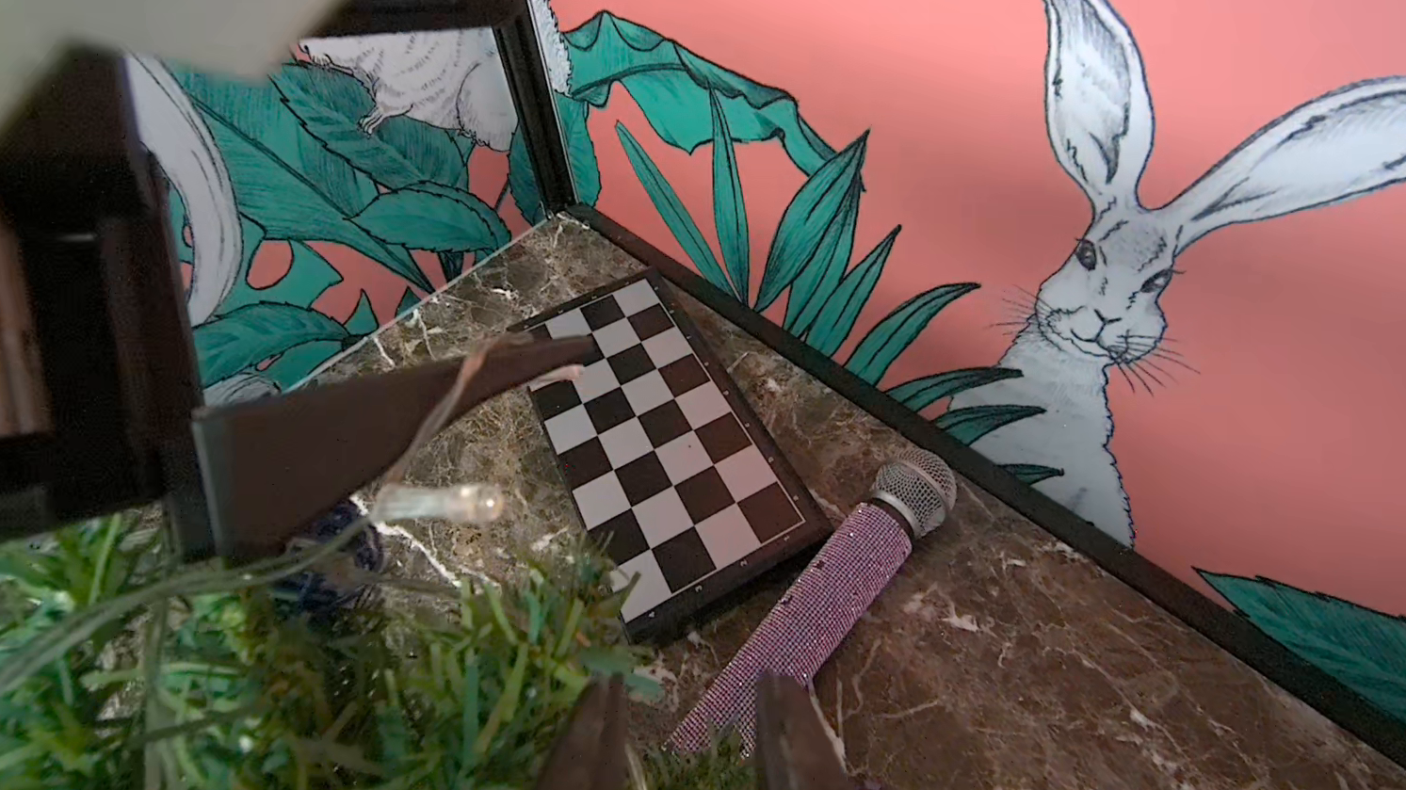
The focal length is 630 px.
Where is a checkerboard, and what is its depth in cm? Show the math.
Position in the image: (691, 499)
Opposite edges: (571, 493), (737, 392)
Apparent size = sqrt((737 - 571)^2 + (493 - 392)^2) = 194 px
True size: about 13.9 cm
Depth = focal length * true size / apparent size = 630 * 13.9 / 194 = 45.1 cm
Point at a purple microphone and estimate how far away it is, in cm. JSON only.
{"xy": [854, 566], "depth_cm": 37.8}
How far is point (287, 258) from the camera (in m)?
0.569
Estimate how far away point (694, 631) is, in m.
0.401
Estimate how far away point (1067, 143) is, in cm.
32.8
